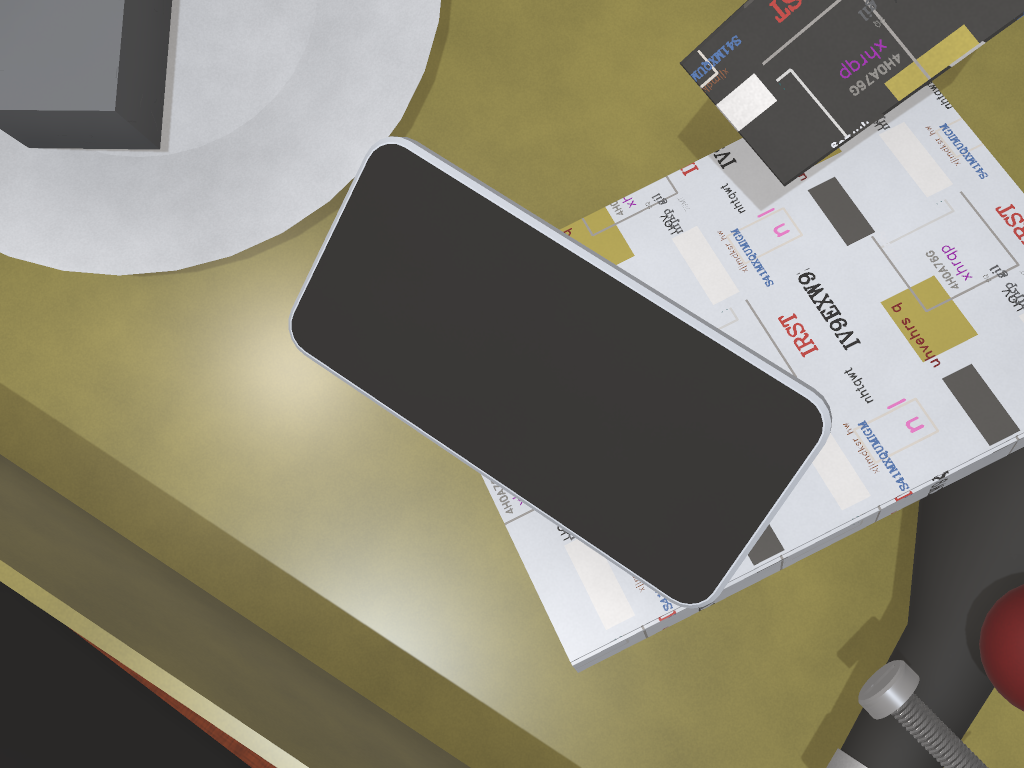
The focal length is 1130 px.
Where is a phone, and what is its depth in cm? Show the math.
Pixel: (556, 372)
Endpoints: (327, 235), (774, 515)
Size in pixels = √((774 - 327)² + (515 - 235)²) = 527 px
Actual size ≈ 15.1 cm
Distance from the camera = focal length × actual size / size in pixels = 1130 × 15.1 / 527 = 32.4 cm
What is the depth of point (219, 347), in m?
0.416
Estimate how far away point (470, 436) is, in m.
0.332
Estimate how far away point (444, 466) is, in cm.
41.2
